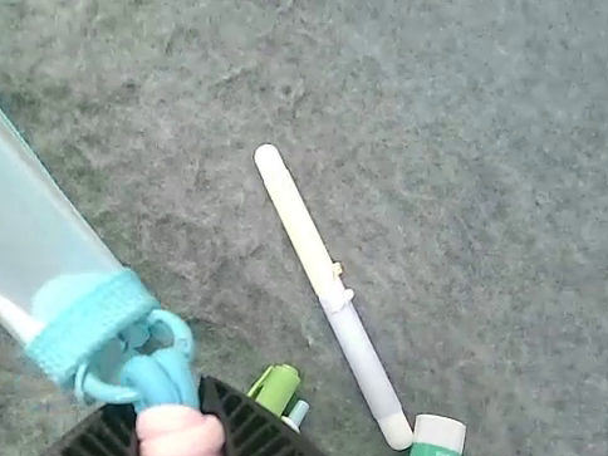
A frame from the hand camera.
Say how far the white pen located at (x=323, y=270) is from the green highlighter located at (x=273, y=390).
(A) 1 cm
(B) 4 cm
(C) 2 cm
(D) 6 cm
(D)
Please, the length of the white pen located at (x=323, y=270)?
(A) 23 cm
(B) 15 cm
(B)
